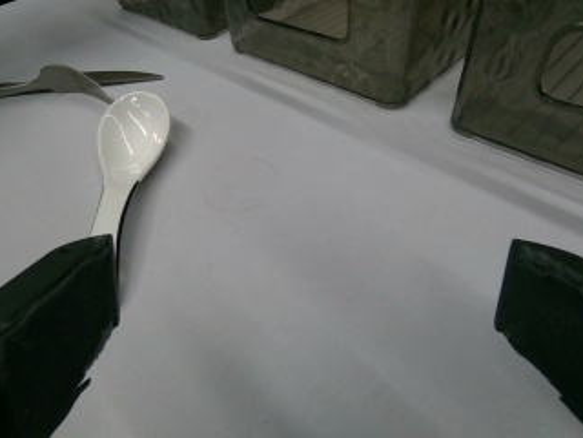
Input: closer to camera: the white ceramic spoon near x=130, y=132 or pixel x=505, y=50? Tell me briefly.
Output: Pixel x=505, y=50 sits closer.
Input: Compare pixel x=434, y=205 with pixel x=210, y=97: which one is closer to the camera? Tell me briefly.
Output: Closer: pixel x=434, y=205
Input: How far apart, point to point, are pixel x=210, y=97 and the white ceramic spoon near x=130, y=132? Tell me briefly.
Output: Around 6.4 cm, point to point.
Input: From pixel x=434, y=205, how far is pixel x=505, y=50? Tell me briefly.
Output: approx 7.1 cm
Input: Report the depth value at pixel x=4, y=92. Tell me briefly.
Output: It's about 28.6 cm away.
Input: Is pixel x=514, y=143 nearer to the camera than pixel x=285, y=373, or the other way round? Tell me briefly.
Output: Pixel x=285, y=373, by the look of it.
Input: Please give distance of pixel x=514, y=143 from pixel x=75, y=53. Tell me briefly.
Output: It's about 34.1 cm.
